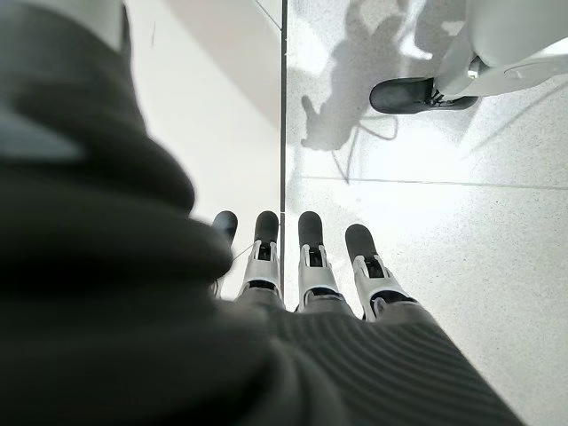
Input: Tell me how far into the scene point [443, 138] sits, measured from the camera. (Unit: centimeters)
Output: roughly 51.9 centimeters
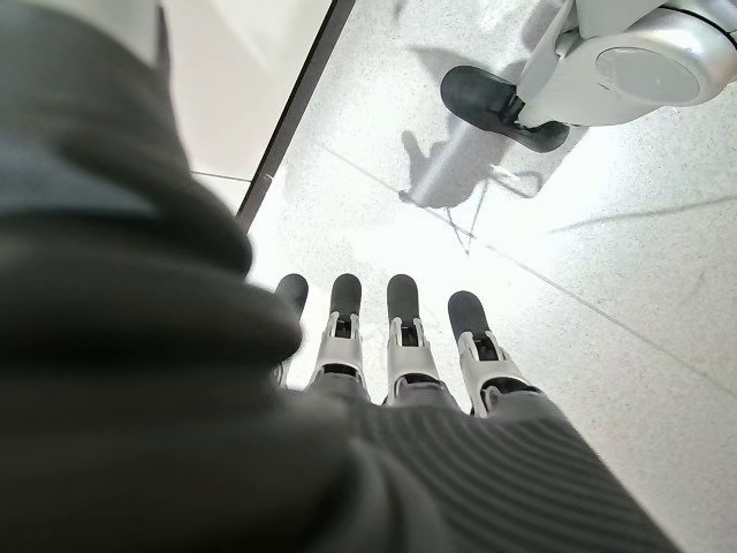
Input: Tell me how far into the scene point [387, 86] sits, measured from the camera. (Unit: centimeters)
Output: roughly 50.8 centimeters
